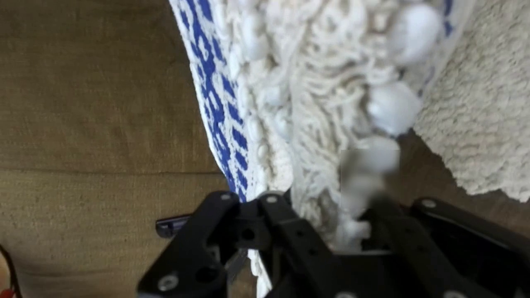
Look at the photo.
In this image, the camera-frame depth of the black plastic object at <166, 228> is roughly 68 cm.
